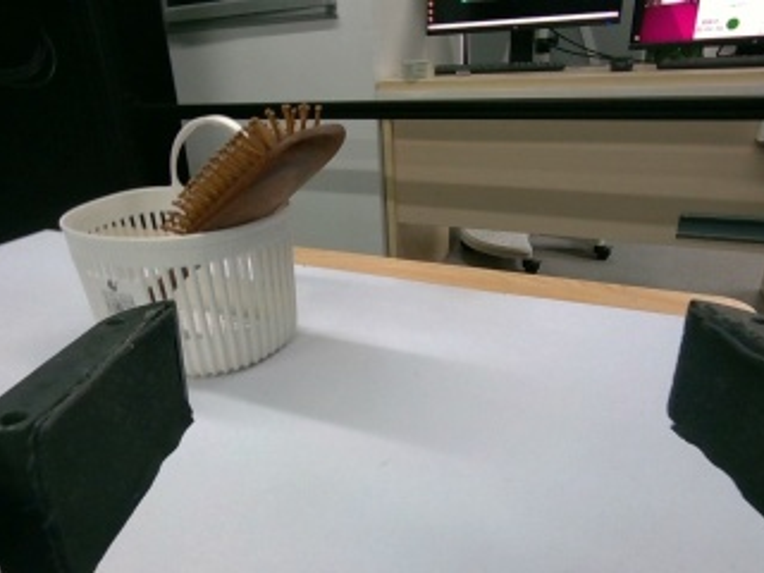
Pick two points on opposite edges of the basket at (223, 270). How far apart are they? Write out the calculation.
True size: about 13.5 cm
Edges: (94, 310), (290, 241)
Size in pixels = sqrt((290 - 94)^2 + (310 - 241)^2) = 208 px
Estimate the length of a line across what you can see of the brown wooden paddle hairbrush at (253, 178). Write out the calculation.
True size: about 4.7 cm
Edges: (222, 147), (281, 206)
Size in pixels = sqrt((281 - 222)^2 + (206 - 147)^2) = 83 px
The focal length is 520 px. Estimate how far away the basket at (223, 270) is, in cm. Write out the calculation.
Distance from the camera = focal length * true size / size in pixels = 520 * 13.5 / 208 = 33.8 cm
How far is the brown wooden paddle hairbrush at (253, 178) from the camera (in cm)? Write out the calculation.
Distance from the camera = focal length * true size / size in pixels = 520 * 4.7 / 83 = 29.4 cm
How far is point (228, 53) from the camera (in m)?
1.584
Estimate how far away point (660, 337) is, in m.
0.359
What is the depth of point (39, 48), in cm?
140.8
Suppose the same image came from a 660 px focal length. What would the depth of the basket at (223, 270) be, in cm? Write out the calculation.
Distance from the camera = focal length * true size / size in pixels = 660 * 13.5 / 208 = 42.8 cm
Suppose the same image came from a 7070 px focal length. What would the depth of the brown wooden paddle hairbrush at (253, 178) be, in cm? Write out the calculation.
Distance from the camera = focal length * true size / size in pixels = 7070 * 4.7 / 83 = 400.3 cm
